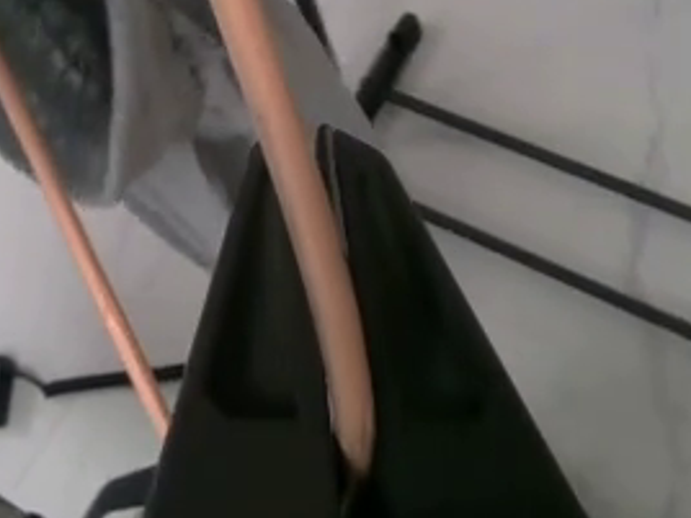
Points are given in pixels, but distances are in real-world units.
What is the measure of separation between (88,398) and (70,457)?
83 millimetres

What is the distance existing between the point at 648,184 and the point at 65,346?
83.1 cm

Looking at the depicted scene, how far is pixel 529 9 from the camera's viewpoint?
48.89 inches

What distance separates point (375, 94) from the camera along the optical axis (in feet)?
3.941

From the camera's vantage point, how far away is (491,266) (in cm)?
114.1

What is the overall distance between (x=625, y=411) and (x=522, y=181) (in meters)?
0.318

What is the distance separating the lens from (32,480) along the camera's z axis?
3.718 ft

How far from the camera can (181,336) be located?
1171mm

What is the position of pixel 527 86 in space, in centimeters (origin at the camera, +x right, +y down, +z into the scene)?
(25.5, -24.8, 120.9)

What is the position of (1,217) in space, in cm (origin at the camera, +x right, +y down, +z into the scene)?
(-53.9, -6.3, 124.8)

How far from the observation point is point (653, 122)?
1.163 metres

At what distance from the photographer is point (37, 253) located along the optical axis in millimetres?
1225

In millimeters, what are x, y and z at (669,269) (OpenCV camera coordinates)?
(400, 10, 1102)

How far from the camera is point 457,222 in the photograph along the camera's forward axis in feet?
3.806

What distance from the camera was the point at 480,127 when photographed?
1186mm
